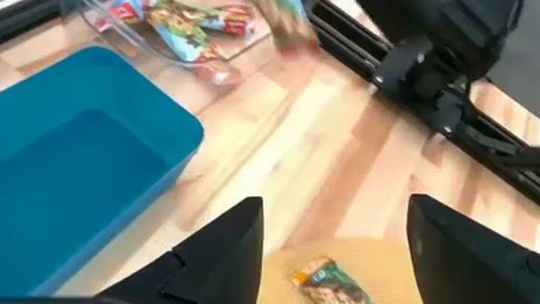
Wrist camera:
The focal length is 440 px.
Is the spot at pixel (66,233) set back farther from the camera than the spot at pixel (529,128)? -> no
Quick one: depth of the spot at pixel (36,2)? Tell me briefly. -> Close to 17.7 inches.
camera to the spot at pixel (42,160) distance pls
Tell me briefly. -> Somewhere near 14.8 inches.
Tell me the distance from the viewpoint to the spot at pixel (398,258). Tell me briefly. -> Roughly 17.3 inches.
If you stretched a string from the spot at pixel (529,128) straight to the spot at pixel (415,145), how long would it be? Tell me briefly. -> It comes to 9.4 inches.
Tell me the distance between the spot at pixel (415,100) and the spot at pixel (66,233). Tell me briefly. -> Roughly 16.7 inches.
Report the depth value at the spot at pixel (415,145). Tell me briefly. -> 21.5 inches.
Please report the distance between the lens and the spot at pixel (415,100). Tell me briefly. -> Estimated at 22.1 inches.
